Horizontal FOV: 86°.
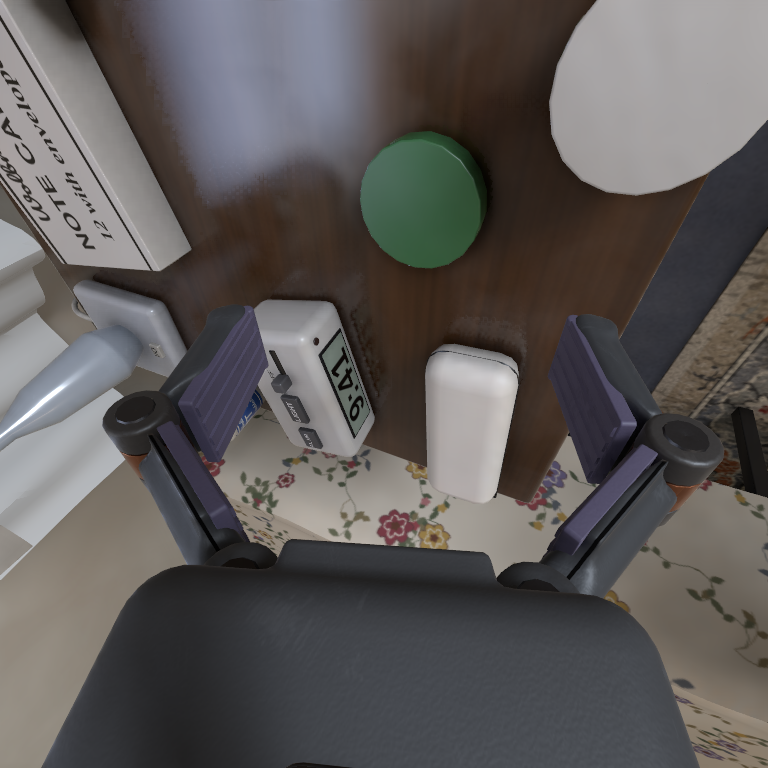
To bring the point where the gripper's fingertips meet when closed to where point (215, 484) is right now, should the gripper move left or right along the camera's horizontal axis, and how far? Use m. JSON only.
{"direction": "left", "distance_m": 0.042}

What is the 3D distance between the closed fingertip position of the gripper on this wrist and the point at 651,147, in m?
0.104

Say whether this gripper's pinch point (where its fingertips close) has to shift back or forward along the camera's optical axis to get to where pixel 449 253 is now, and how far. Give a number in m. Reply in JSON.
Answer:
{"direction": "forward", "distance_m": 0.085}

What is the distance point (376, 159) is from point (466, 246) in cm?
6.2

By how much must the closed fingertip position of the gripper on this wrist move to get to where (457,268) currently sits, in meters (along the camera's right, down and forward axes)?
(0.036, -0.053, 0.105)

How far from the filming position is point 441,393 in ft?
0.872

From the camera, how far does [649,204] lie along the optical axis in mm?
181

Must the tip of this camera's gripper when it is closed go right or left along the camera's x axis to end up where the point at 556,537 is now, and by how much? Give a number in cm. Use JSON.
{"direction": "right", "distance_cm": 2.5}

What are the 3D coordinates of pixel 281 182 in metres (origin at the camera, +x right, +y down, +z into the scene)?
(-0.062, -0.122, 0.248)

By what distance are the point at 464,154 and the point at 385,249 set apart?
0.211 ft

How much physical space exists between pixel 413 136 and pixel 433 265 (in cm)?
6.3

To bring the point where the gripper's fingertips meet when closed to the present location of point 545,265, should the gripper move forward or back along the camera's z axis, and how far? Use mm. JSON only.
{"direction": "forward", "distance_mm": 83}

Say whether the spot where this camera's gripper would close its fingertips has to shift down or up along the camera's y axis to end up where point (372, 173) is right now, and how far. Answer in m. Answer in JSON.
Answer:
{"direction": "up", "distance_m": 0.092}

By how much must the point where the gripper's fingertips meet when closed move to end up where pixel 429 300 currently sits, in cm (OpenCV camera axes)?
(2.2, -3.9, 12.9)

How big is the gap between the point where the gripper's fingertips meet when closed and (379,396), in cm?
22.1

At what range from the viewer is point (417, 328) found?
0.933ft

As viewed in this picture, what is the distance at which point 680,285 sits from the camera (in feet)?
2.368

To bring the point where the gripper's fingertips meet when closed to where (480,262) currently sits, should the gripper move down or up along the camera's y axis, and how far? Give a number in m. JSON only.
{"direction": "up", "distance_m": 0.054}

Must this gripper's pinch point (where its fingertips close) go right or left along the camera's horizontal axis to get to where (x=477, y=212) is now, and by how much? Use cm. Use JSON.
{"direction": "right", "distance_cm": 3.8}

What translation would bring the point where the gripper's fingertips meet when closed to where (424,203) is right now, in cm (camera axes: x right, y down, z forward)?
(1.3, -7.6, 7.2)
